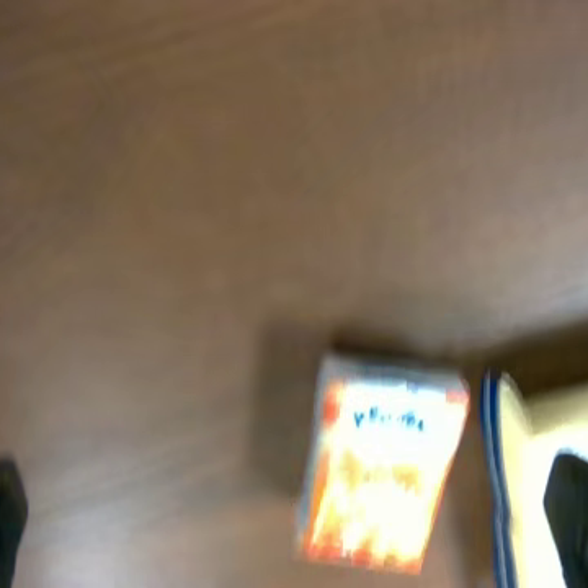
Q1. I'm aiming for the packet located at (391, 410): left or right from here? Format: JSON
A1. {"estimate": "right"}

